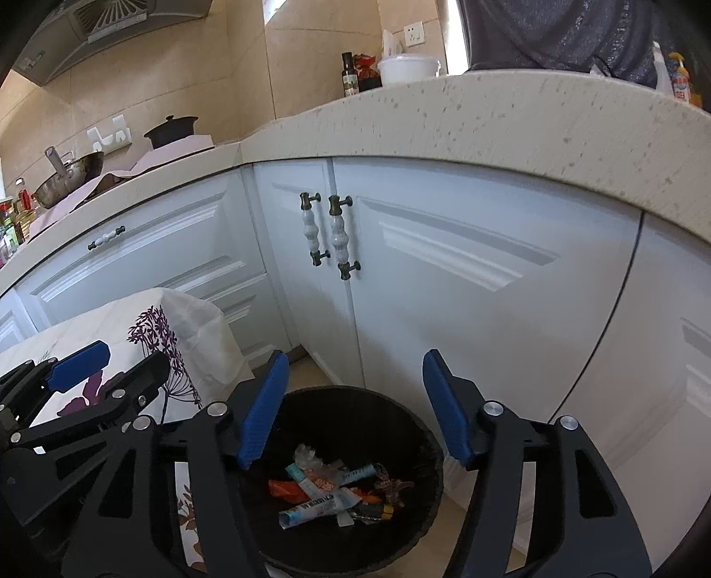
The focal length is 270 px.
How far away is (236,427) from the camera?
71 mm

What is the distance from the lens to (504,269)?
195mm

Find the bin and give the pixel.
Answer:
(429, 430)

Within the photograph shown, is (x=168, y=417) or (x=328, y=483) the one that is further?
(x=328, y=483)

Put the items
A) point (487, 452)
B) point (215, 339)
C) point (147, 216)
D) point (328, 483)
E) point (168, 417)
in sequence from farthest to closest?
1. point (147, 216)
2. point (215, 339)
3. point (328, 483)
4. point (168, 417)
5. point (487, 452)

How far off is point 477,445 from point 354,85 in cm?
84.7

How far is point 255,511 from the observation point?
0.250 meters

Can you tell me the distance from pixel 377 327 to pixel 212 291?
516 mm

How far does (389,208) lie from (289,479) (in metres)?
0.433

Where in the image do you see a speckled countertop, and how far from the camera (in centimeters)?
(488, 124), 12.5 centimeters

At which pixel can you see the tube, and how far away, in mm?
(316,506), 279 mm

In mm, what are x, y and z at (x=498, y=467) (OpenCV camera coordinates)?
(36, 46, 51)

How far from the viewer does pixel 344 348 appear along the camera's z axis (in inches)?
22.54

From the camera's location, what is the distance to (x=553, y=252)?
0.152 m

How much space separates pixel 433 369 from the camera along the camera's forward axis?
10.6cm

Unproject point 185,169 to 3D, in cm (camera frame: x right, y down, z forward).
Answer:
(-40.3, -27.7, 51.2)

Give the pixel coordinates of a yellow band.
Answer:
(388, 512)

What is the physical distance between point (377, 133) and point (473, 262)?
0.137 metres

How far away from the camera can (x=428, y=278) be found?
0.902ft

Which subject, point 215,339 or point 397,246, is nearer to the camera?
point 397,246

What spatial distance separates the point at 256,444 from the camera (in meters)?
0.074
